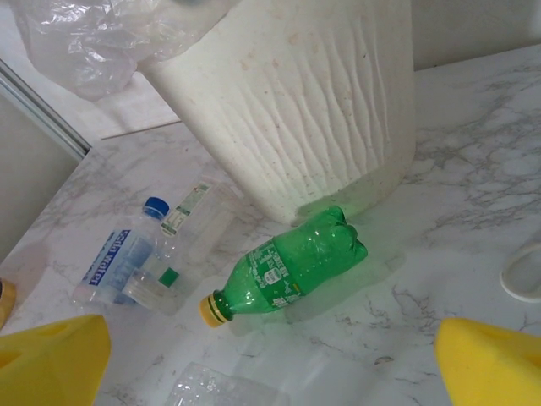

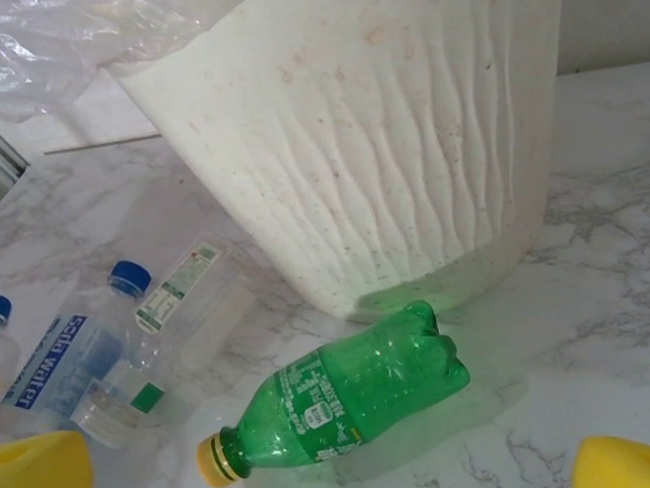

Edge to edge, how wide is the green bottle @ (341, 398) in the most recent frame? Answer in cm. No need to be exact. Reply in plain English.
Close to 6 cm.
